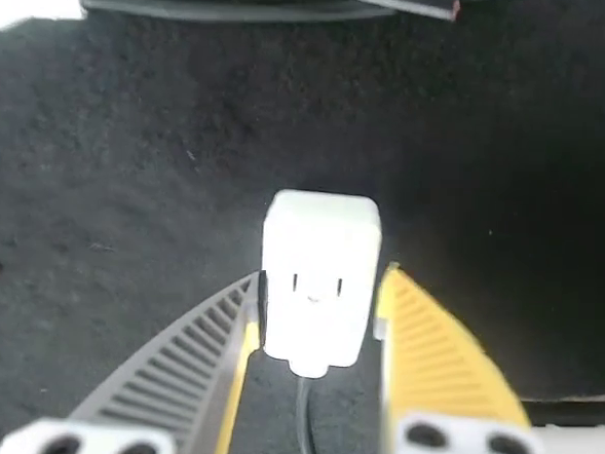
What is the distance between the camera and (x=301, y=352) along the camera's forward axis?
0.129 meters

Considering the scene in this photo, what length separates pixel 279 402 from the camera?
0.555 feet

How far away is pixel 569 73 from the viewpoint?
0.128 metres

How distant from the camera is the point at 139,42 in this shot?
5.40 inches

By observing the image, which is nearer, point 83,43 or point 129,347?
point 83,43

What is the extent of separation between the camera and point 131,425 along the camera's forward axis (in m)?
0.079

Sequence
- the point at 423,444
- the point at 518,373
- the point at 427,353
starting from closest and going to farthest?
the point at 423,444 → the point at 427,353 → the point at 518,373

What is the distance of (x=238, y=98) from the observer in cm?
13.9

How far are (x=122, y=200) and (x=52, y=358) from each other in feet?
0.233

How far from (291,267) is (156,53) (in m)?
0.076

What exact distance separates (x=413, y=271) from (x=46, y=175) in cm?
12.4

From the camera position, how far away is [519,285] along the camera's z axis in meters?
0.147

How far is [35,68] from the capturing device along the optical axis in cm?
14.2

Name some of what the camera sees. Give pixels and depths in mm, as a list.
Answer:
- white outlet socket [319, 272]: 119 mm

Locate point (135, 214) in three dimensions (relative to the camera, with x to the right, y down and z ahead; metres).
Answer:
(-0.055, -0.004, 0.153)

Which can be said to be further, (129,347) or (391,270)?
(129,347)

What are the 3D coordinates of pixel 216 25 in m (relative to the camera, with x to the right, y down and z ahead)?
(-0.025, -0.058, 0.134)

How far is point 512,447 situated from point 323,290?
5.7 centimetres
